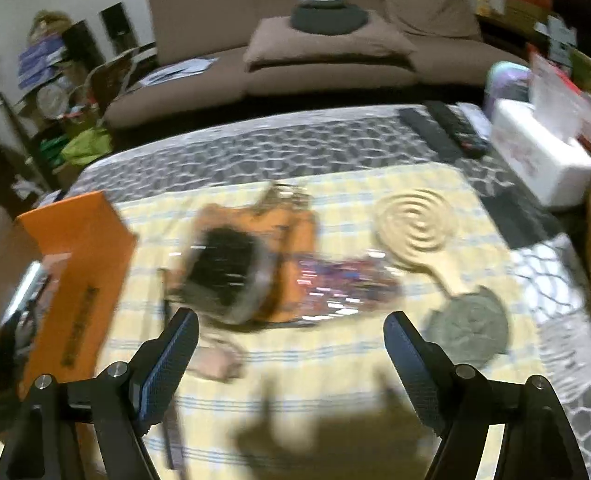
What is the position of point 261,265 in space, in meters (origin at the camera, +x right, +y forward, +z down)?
(-0.026, 0.219, 0.020)

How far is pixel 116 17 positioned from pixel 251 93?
118.4cm

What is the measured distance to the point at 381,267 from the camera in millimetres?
250

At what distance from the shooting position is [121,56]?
3.107 feet

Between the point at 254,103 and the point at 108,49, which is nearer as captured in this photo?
the point at 254,103

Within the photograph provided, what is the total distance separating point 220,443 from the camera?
18.4 cm

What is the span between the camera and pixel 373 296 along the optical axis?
231mm

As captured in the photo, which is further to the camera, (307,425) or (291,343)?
(291,343)

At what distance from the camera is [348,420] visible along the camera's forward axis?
0.188 m

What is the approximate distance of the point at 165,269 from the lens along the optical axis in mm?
305

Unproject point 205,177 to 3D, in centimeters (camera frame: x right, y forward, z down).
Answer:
(-13.9, 42.3, -9.6)

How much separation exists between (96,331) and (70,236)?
0.184 meters

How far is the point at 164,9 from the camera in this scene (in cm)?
105.3

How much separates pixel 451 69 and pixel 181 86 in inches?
39.27

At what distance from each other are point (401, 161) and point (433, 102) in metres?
0.217

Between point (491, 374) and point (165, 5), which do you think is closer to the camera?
point (491, 374)

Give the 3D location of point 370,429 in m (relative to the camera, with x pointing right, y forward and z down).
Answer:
(0.058, 0.181, 0.146)

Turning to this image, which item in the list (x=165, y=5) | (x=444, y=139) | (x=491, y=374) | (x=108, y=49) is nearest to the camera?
(x=491, y=374)

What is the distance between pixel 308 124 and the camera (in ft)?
1.602

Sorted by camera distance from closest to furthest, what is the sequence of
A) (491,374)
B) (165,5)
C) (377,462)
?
1. (377,462)
2. (491,374)
3. (165,5)

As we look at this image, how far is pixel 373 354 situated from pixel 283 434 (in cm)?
9.8

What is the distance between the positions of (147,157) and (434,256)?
0.535 m

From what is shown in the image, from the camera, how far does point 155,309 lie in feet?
0.900
